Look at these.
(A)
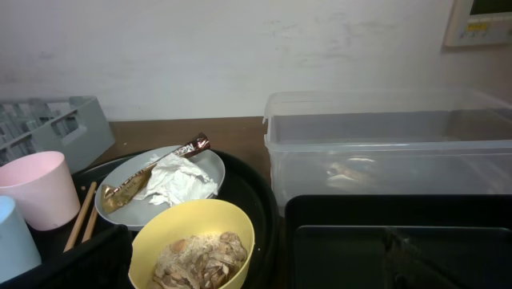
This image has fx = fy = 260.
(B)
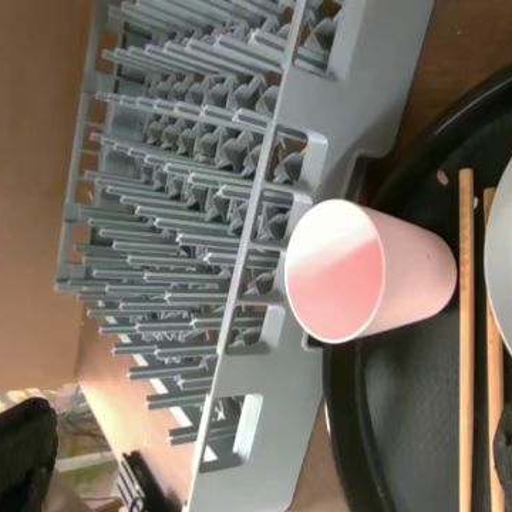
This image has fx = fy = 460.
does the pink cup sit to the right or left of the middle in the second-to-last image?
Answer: left
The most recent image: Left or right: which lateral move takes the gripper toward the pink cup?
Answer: right
